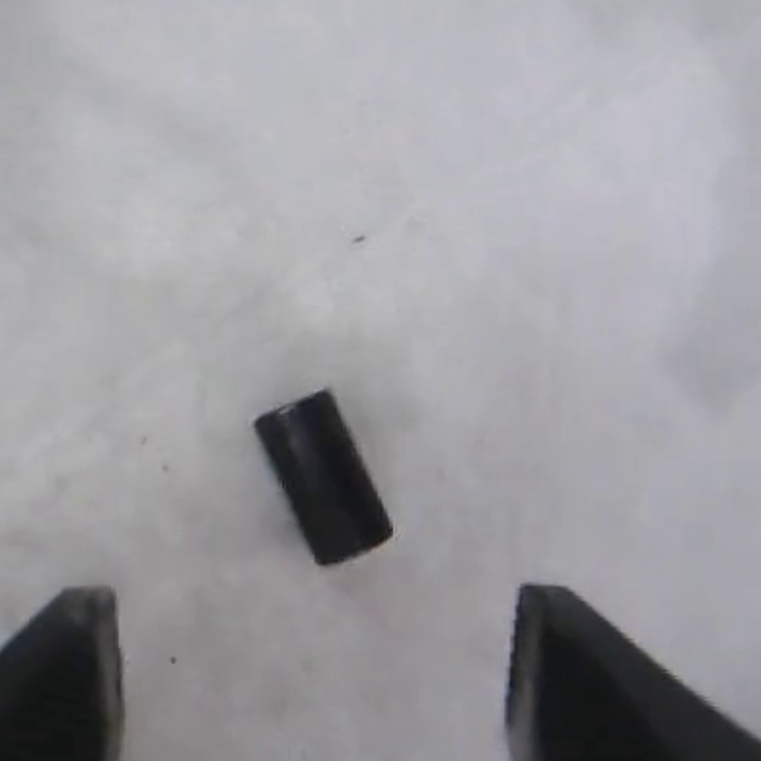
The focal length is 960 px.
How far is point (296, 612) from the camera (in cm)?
21.7
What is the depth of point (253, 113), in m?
0.24
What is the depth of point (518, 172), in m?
0.27
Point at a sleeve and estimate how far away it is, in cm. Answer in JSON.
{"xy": [324, 477], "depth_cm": 21.5}
